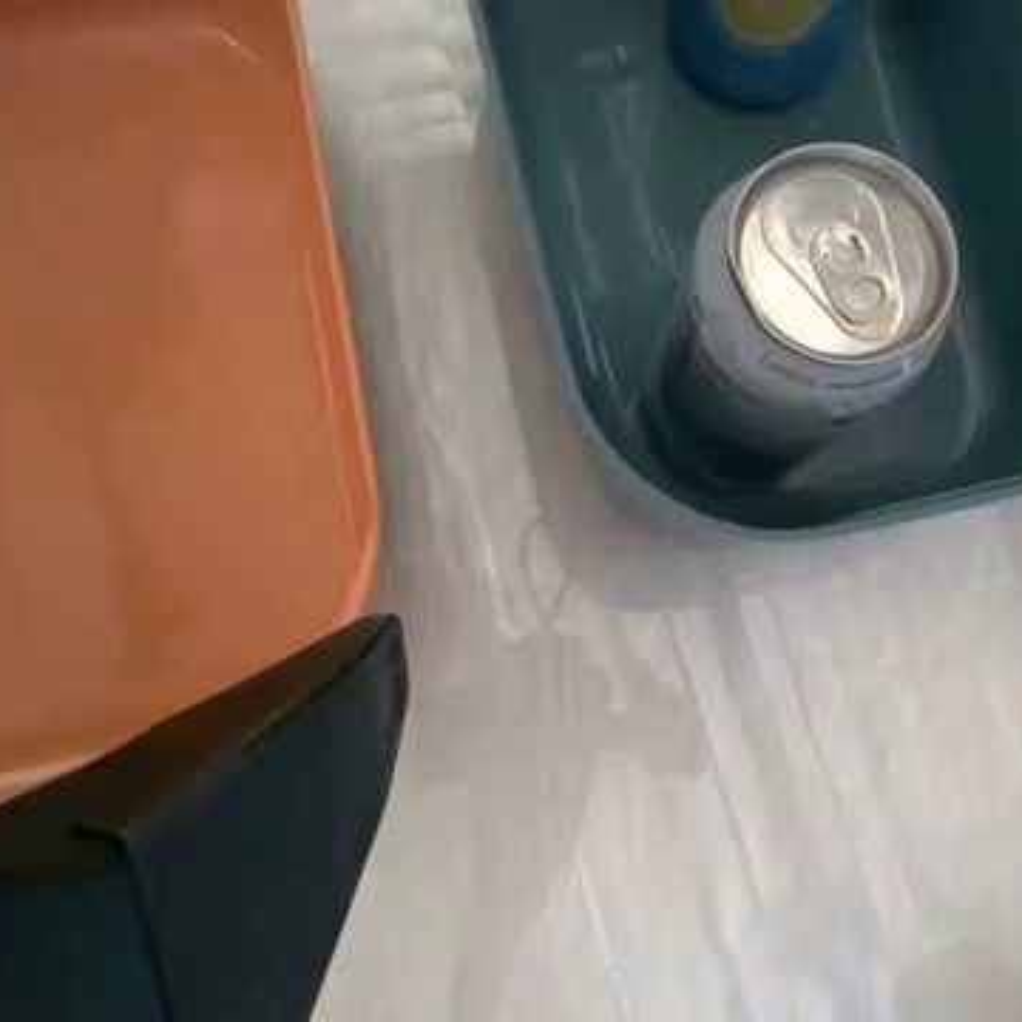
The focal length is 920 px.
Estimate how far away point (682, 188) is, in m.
0.344
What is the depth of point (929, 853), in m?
0.309
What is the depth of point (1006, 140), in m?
0.318
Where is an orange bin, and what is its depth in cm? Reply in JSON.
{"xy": [61, 512], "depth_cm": 29.4}
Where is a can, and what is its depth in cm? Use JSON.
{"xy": [824, 282], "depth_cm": 20.8}
